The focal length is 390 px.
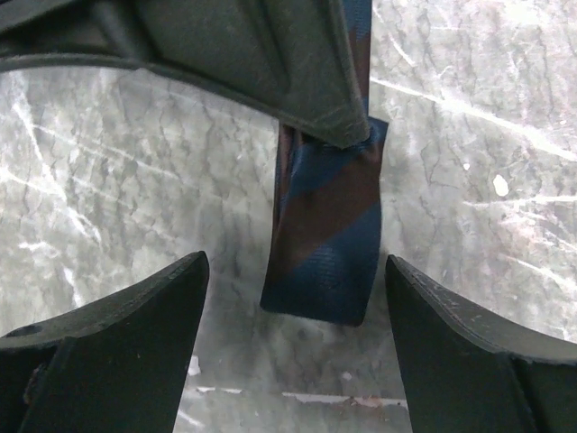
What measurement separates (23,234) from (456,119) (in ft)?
0.64

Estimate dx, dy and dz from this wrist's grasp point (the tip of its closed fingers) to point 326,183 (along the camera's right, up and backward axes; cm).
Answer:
(1.1, 3.1, 0.4)

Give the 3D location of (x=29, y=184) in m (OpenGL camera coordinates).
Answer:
(-0.116, 0.014, -0.181)

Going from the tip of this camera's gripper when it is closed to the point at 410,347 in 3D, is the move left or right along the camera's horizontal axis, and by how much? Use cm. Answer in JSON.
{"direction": "right", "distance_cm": 3.2}

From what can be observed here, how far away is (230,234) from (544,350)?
0.12 m

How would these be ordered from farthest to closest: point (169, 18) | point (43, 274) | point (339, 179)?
1. point (43, 274)
2. point (339, 179)
3. point (169, 18)

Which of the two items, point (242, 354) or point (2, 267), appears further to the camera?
point (2, 267)

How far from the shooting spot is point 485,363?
6.3 cm

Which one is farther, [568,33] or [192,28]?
[568,33]

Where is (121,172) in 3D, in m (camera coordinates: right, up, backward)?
(-0.073, 0.019, -0.176)

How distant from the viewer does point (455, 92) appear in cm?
16.1

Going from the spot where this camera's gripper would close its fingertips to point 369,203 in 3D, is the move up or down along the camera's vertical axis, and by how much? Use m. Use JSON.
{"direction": "up", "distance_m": 0.023}

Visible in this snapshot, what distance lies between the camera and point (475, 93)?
0.525 ft

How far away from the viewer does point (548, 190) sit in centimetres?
14.9

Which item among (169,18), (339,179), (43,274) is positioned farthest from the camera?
(43,274)

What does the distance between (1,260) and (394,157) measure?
0.17 m

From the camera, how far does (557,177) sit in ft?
0.49

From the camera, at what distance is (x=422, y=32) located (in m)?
0.17

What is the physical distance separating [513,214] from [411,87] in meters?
0.07

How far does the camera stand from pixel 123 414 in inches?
3.39

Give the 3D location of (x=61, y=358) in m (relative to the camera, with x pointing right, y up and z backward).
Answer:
(-0.037, -0.023, -0.065)

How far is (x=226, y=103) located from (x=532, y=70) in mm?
132

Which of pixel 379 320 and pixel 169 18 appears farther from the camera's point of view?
pixel 379 320

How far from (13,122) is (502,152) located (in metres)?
0.22

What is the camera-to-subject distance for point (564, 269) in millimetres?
143

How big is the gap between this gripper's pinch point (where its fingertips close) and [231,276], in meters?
0.03

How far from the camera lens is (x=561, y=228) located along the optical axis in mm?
146
